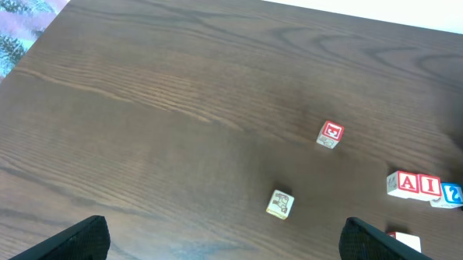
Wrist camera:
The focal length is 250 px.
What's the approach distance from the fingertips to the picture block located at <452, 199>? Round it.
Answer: 8 inches.
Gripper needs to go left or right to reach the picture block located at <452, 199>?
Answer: Right.
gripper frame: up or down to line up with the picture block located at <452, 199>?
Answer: Down.
